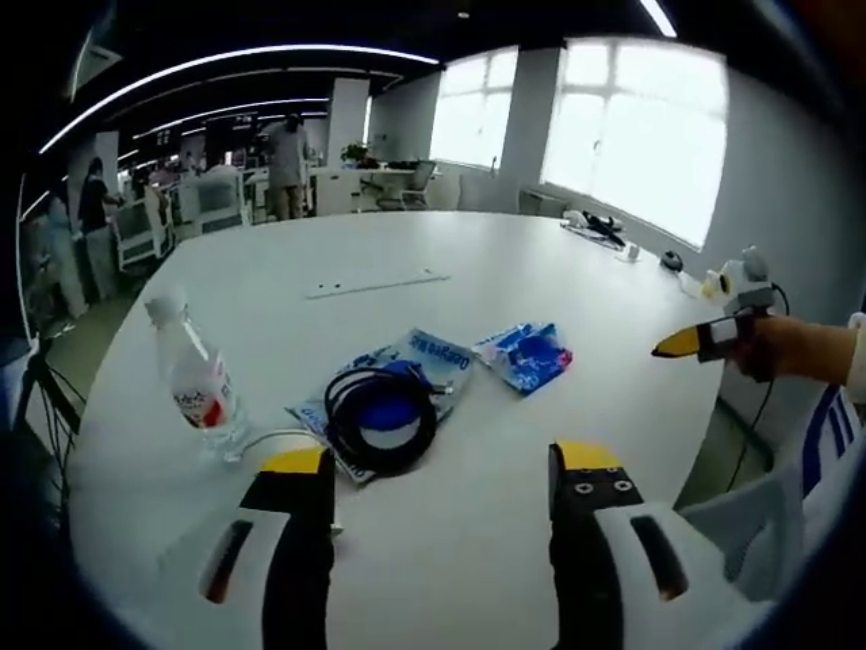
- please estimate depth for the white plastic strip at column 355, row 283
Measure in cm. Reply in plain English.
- The white plastic strip at column 355, row 283 appears at a camera distance of 52.7 centimetres.
